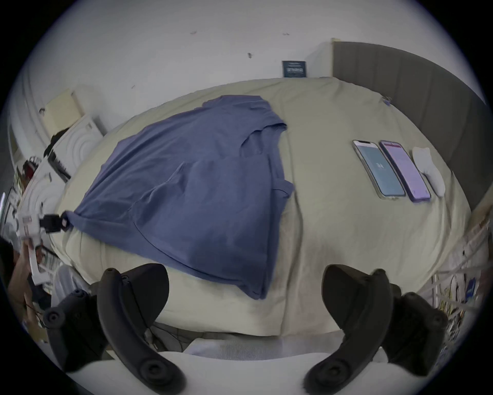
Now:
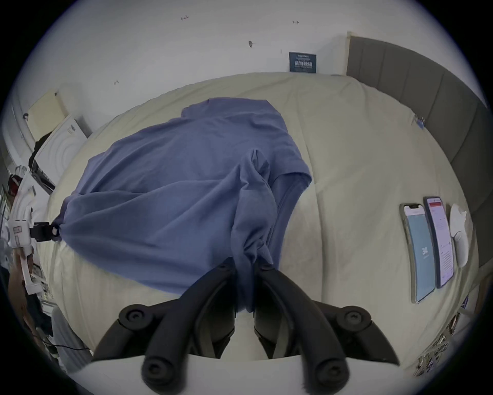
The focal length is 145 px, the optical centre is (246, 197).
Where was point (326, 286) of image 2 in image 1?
[293, 168]
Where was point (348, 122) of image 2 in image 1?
[316, 103]
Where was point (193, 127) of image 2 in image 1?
[212, 111]
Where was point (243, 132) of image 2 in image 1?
[244, 111]
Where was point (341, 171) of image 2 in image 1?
[304, 124]
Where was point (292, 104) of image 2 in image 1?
[278, 96]
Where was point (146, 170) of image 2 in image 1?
[181, 133]
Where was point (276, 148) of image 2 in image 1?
[263, 115]
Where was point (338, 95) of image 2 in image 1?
[316, 89]
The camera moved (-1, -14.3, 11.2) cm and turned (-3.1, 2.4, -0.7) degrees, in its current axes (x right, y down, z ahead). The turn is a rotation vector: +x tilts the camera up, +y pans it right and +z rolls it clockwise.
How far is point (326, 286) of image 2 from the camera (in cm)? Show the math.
Match in image 1: (293, 168)
Lens distortion: too large to triangulate
Depth by eye ≈ 10.9 cm
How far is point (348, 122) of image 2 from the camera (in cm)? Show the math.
Match in image 1: (316, 103)
Lens distortion: too large to triangulate
Depth by eye ≈ 22.5 cm
